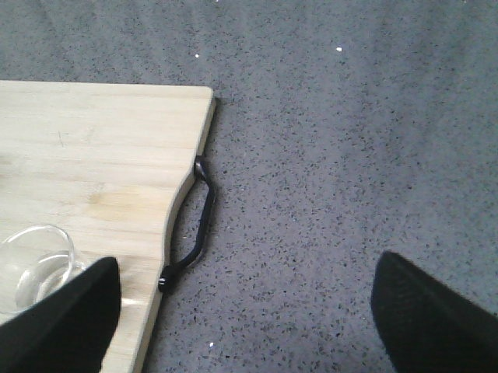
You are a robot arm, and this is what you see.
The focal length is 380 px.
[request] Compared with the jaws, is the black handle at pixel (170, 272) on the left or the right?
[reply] Left!
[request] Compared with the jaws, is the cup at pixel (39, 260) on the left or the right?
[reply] Left!
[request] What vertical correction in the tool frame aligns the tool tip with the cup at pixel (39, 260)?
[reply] Move 3.0in down.
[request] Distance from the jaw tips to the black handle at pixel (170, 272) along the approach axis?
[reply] 4.8in.
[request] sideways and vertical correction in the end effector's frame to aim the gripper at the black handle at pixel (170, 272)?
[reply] It's 2.1in left and 3.1in down.
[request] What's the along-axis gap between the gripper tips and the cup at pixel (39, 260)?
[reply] The cup at pixel (39, 260) is 5.3in ahead.
